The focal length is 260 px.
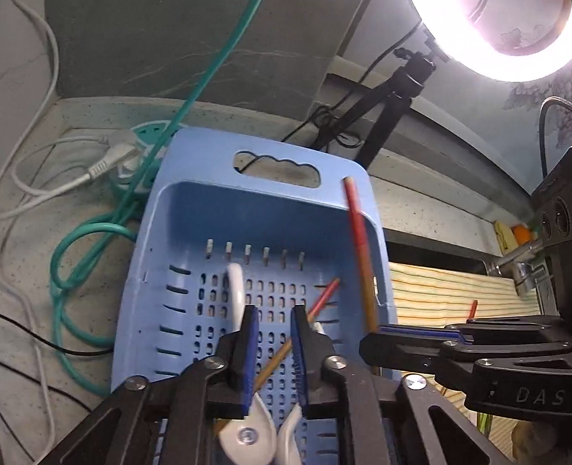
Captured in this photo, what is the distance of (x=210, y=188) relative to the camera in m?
0.177

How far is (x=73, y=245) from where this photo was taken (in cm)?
19.0

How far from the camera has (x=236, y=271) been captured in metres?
0.213

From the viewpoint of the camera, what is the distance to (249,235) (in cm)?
22.5

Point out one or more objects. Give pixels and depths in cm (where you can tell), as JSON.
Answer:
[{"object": "ring light", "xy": [502, 22]}, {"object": "blue slotted basket", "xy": [195, 219], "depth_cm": 19.8}, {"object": "tripod", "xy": [393, 106], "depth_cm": 21.3}, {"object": "striped yellow cloth", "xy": [439, 295], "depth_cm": 25.7}, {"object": "red-tipped wooden chopstick", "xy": [321, 303], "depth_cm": 22.4}]

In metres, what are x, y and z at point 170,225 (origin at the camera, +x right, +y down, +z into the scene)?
(-0.089, -0.006, 0.185)

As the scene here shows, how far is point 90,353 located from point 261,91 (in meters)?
0.319

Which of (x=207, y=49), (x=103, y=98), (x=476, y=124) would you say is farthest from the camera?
(x=476, y=124)

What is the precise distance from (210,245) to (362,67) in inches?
11.66

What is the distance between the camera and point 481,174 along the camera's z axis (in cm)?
38.5

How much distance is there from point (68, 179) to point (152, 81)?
6.07 inches

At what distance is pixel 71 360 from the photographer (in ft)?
0.461

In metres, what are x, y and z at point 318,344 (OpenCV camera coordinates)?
(0.012, 0.041, 0.088)

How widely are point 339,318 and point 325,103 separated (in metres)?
0.248

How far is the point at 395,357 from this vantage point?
10.7cm

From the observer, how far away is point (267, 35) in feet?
0.689

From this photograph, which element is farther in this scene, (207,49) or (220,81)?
(220,81)

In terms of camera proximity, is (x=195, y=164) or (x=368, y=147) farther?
(x=368, y=147)
